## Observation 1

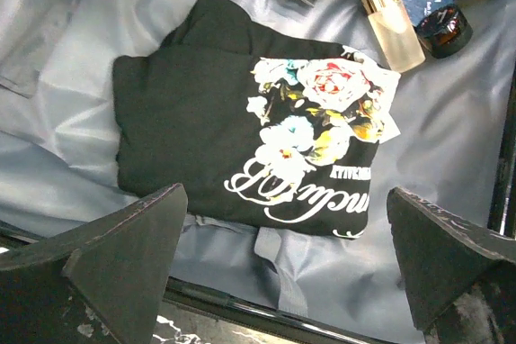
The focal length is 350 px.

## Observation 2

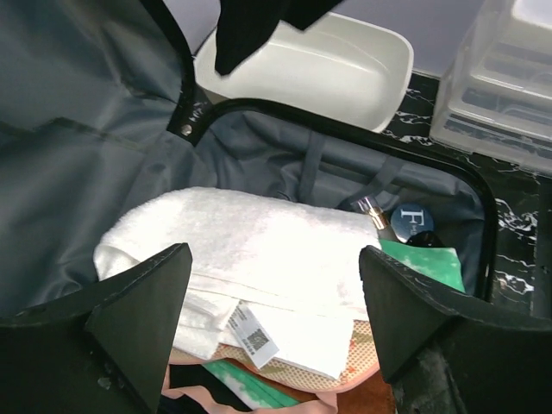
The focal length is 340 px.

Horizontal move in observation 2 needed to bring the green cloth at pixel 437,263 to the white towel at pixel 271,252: left.
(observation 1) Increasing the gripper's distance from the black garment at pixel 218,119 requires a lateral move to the right.
